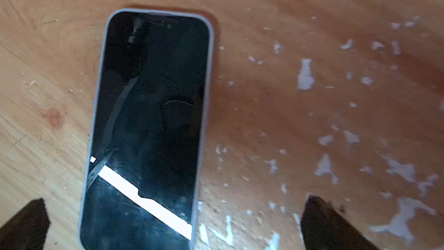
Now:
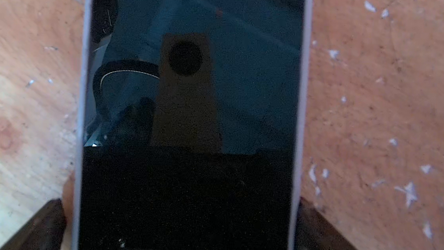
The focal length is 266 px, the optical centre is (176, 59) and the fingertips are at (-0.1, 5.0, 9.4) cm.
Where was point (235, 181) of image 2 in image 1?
[170, 147]
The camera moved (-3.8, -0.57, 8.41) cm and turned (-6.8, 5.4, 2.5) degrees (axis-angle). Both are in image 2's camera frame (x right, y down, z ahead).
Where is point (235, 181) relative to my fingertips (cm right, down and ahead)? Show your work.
Same point in image 1: (170, 147)
Lens distortion: small
Corrected for the turn = (170, 147) rotated by (6.8, -5.4, -2.5) degrees = (148, 114)
Disparity in x = 148 − 235 = -87 px
Pixels from centre = 148 − 176 = -28 px
Depth = (focal length × move right − pixels from centre × move ahead) ÷ disparity = (266 × (-3.8) − (-28) × 8.41) ÷ (-87) = (-1010.8 − (-235.48)) ÷ (-87) = -775.32 ÷ (-87) = 8.9 cm
Right of the camera ≈ 2.0 cm
Down from the camera ≈ 3.8 cm
From the fingertips = (right, down, depth) − fingertips = (2.0, 3.8, 8.9) − (-0.1, 5.0, 9.4) = (2.1, -1.2, -0.5) cm
Would the fingertips close on that exact spot? maybe
